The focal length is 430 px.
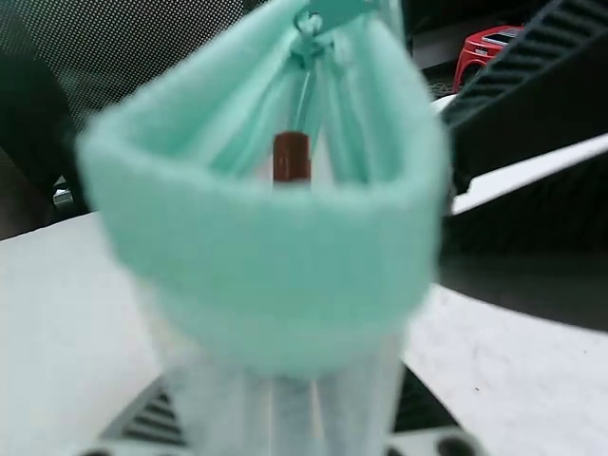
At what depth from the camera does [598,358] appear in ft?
0.790

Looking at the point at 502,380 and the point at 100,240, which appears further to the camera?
the point at 100,240

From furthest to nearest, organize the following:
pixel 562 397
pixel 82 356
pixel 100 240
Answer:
pixel 100 240 → pixel 82 356 → pixel 562 397

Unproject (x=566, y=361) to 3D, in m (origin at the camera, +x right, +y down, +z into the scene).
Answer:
(0.148, 0.075, 0.243)

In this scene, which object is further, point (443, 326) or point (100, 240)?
point (100, 240)

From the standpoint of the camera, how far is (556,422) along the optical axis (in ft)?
0.713

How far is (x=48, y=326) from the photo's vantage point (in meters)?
0.325

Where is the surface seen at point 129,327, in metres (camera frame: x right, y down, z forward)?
(-0.127, 0.071, 0.312)

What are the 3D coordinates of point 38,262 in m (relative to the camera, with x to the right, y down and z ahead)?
(-0.242, 0.030, 0.390)

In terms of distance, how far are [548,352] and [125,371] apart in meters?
0.261

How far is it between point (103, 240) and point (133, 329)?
12.7 centimetres

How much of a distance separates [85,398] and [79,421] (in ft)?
0.051

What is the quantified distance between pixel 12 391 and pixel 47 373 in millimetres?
23

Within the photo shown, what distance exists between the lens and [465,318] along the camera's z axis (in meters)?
0.275

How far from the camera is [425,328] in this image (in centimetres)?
27.4

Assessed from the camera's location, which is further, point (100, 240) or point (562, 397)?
point (100, 240)

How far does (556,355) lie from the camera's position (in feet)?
0.808

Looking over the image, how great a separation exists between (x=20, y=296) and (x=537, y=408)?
0.382 meters

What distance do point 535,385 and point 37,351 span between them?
0.325 metres

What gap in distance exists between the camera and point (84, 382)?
0.281 metres

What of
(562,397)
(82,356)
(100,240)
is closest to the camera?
(562,397)

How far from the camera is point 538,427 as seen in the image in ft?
0.710

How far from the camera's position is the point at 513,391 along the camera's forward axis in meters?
0.234
